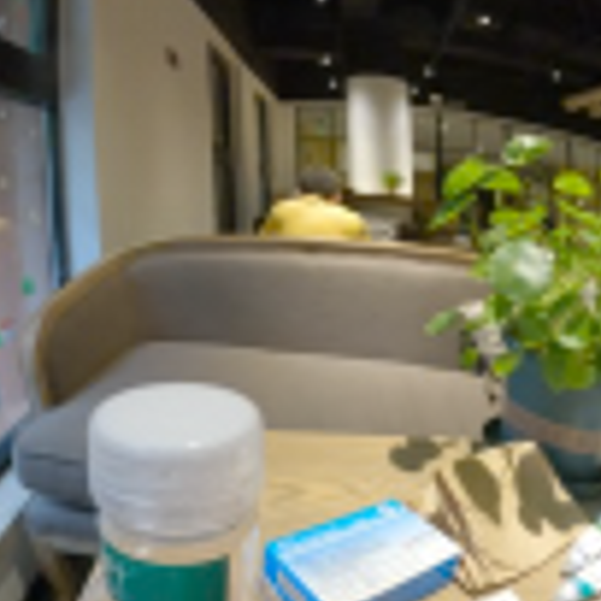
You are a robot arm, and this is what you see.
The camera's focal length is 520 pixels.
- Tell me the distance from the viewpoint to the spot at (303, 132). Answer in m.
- Close to 6.147 m.
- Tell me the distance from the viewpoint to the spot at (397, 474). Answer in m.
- Close to 0.416 m.
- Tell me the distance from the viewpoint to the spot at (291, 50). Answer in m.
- Close to 4.838 m.
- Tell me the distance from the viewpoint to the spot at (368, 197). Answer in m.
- Close to 4.715 m.
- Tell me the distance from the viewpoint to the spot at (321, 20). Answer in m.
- Close to 4.549 m.
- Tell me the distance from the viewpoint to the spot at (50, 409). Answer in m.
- Close to 0.938 m.
